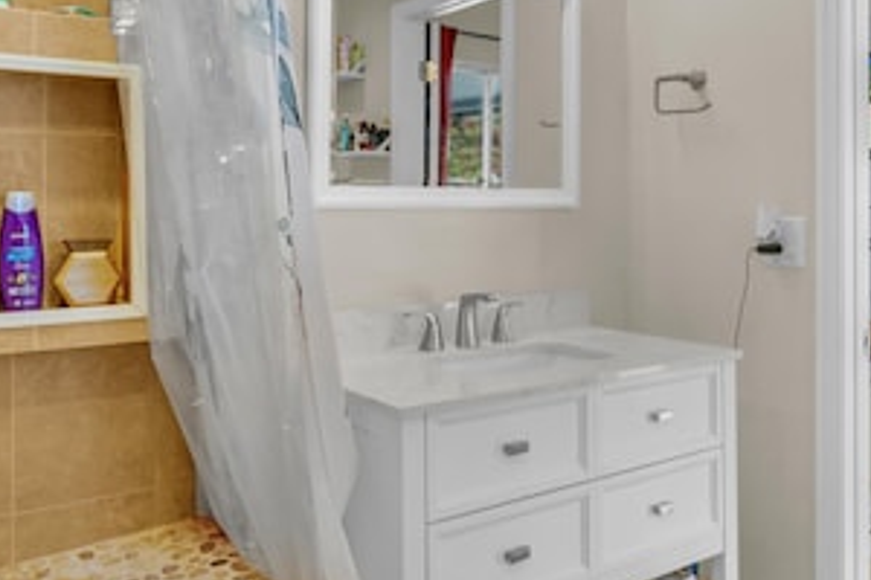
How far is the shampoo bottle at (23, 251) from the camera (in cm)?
143.0
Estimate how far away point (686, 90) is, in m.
2.361
